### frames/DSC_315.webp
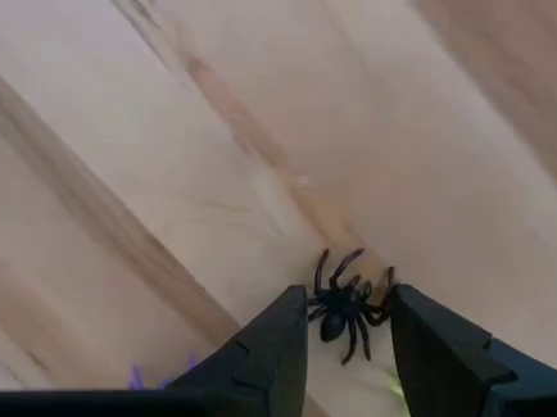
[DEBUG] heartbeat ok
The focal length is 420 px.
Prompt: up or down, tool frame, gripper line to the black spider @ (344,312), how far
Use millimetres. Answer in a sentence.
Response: On the wrist cam picture, the black spider @ (344,312) is away from where the fingers aim, vertically, by 7 millimetres down.

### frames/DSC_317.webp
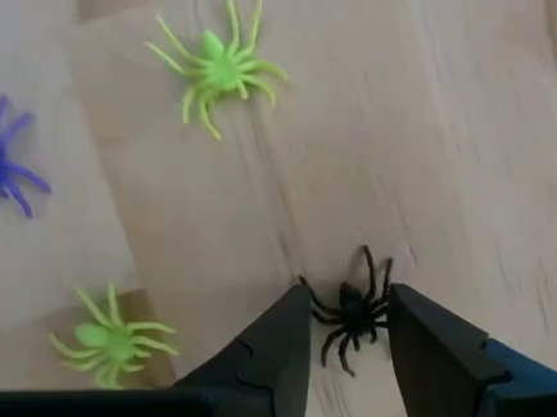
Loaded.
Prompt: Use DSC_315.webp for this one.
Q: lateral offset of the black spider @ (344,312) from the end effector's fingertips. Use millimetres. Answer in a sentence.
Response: I need to move sideways to line up with the black spider @ (344,312), and the move is 3 millimetres to the left.

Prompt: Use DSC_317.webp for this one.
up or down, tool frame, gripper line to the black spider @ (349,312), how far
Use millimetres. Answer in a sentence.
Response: Viewed through the wrist-mounted camera, the black spider @ (349,312) is displaced vertically from the gripper's boresight by 5 millimetres down.

